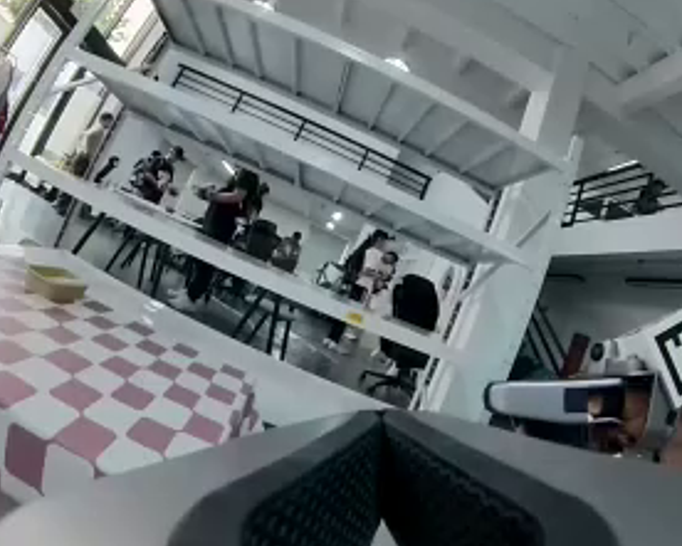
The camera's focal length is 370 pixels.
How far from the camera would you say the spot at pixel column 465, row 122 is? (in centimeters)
about 133.3 centimeters
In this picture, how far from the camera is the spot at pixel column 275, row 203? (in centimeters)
about 589.0 centimeters
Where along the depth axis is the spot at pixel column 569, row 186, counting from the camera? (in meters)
about 1.288 meters
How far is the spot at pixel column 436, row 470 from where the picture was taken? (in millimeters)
about 88 millimeters
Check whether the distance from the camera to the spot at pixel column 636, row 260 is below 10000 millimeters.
yes
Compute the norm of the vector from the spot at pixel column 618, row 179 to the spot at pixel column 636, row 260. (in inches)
about 42.5 inches
